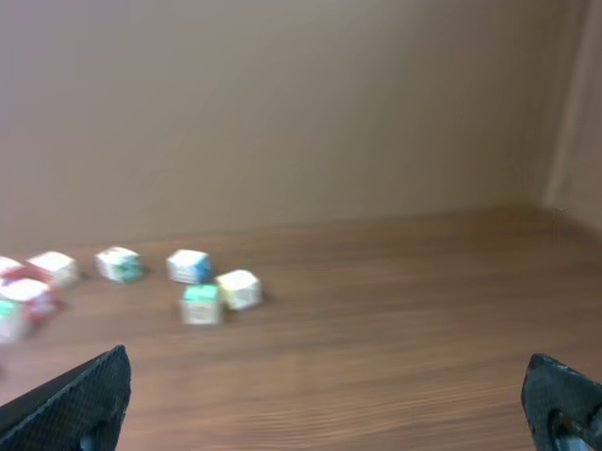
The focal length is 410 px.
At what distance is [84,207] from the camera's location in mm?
595

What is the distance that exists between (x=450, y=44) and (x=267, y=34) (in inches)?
10.34

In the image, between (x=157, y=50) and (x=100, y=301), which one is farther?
(x=157, y=50)

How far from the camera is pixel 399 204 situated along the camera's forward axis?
26.25 inches

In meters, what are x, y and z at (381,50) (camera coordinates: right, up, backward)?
(0.114, 0.246, -0.562)

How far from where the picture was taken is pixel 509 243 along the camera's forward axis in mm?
567

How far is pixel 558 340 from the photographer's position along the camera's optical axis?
1.247 ft

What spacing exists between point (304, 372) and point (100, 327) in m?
0.23

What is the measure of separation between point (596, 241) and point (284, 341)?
48.8 centimetres

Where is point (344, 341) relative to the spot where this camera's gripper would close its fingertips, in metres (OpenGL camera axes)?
(0.037, -0.079, -0.301)

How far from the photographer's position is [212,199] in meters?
0.62

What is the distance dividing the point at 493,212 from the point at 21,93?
0.71 m

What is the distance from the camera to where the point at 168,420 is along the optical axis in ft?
1.06

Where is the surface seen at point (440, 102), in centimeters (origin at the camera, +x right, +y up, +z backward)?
(21.4, 18.8, -60.4)

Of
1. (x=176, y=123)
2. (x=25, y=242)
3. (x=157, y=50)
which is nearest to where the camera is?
(x=157, y=50)

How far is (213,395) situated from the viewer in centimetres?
34.2

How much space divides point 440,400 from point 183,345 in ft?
0.79

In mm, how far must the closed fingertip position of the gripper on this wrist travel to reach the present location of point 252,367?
295

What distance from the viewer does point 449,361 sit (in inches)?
14.29

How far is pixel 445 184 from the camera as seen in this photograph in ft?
2.18

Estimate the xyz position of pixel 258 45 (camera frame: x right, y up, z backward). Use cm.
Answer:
(-5.4, 23.7, -53.8)

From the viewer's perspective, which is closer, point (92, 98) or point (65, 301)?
point (65, 301)

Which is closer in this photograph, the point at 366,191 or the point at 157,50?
the point at 157,50

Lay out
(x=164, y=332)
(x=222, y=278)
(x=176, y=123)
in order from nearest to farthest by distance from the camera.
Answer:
1. (x=164, y=332)
2. (x=222, y=278)
3. (x=176, y=123)

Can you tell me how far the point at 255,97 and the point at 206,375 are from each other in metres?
0.37

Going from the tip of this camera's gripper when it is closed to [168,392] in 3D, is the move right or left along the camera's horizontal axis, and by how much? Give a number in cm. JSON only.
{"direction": "left", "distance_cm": 11.6}

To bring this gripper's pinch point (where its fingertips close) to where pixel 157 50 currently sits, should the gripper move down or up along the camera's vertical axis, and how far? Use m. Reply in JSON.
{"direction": "up", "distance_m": 0.256}
